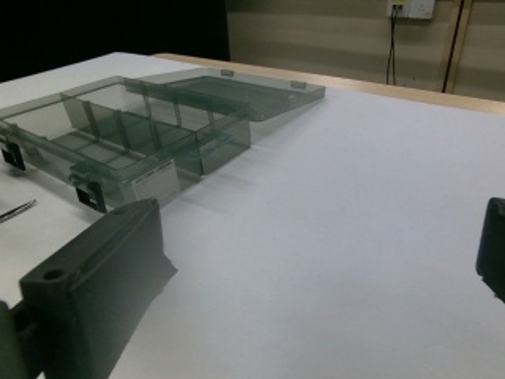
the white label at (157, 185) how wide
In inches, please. 1.2 inches
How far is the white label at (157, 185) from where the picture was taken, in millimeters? 235 millimeters
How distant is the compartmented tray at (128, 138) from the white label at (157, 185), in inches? 3.9 inches
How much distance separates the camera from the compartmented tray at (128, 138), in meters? 0.307 meters
